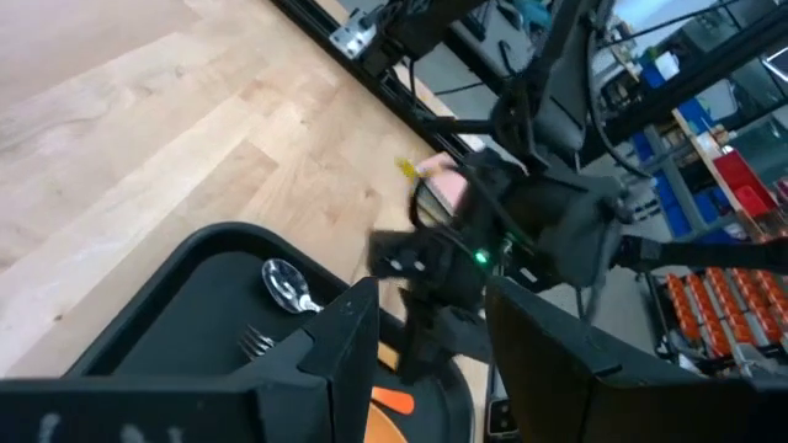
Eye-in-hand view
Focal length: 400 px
<question>Work out how far the spoon near (283, 278) is from the tray near (170, 336). Give it in centimetres. Leave out the unit.</question>
<answer>10.8</answer>
<question>What distance is the spoon near (283, 278) from the camera at (centimetres)? Leave out the unit.</question>
<answer>38.6</answer>
<question>How long is the spoon near (283, 278) from one end to the other (centimetres)? Leave out the unit.</question>
<answer>5.9</answer>
<question>Looking at this photo, what's the depth of the tray near (170, 336) (centimetres)? Leave out the unit.</question>
<answer>30.9</answer>
